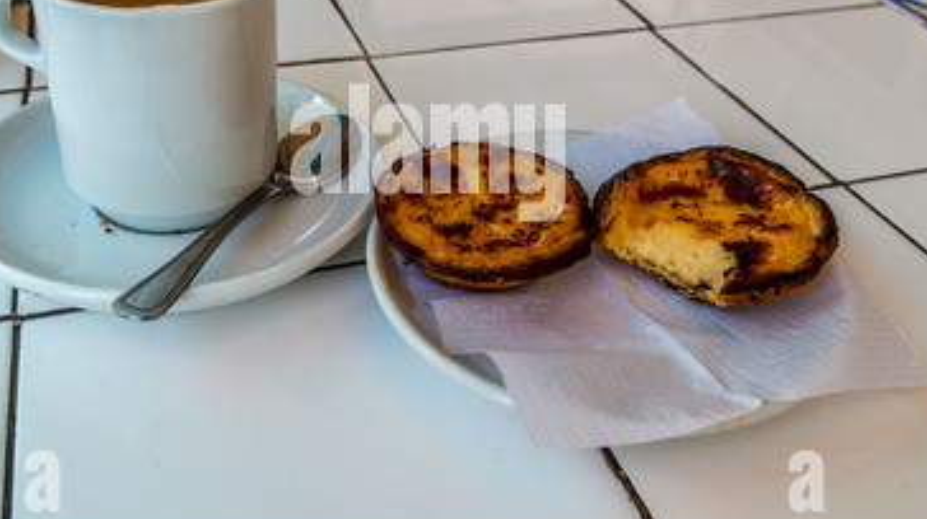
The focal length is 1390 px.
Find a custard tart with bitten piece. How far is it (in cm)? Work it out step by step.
Location: (716, 225)
Edges: (594, 204), (836, 245)
Size in pixels = sqrt((836 - 594)^2 + (245 - 204)^2) = 245 px
True size ≈ 7.4 cm
Depth = focal length * true size / size in pixels = 1390 * 7.4 / 245 = 42.0 cm
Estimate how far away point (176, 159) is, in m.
0.42
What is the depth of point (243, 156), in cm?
43.9
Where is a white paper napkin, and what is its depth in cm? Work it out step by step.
Location: (665, 339)
Edges: (416, 298), (915, 354)
Size in pixels = sqrt((915 - 416)^2 + (354 - 298)^2) = 502 px
True size ≈ 14.1 cm
Depth = focal length * true size / size in pixels = 1390 * 14.1 / 502 = 39.0 cm
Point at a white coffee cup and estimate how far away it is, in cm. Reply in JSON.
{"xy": [151, 75], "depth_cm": 40.8}
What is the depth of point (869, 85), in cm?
57.0
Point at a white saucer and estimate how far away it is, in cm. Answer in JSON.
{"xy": [108, 255], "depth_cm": 42.7}
